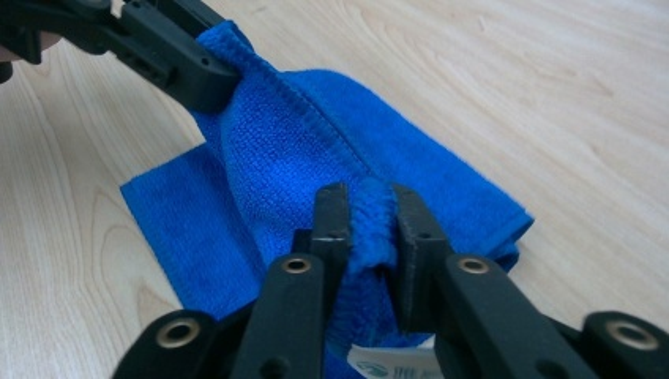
Report the depth value at the cloth located at column 300, row 135. Reply in plain English.
As far as I can tell, the cloth located at column 300, row 135 is 12.0 cm from the camera.
Tell me: the point at column 474, row 29 or the point at column 508, row 166, which is nearer the camera? Reply in plain English.
From the camera's viewpoint, the closer of the point at column 474, row 29 and the point at column 508, row 166 is the point at column 508, row 166.
the depth at the point at column 512, row 248? Reply in plain English.
Looking through the camera, the point at column 512, row 248 is about 14.1 cm away.
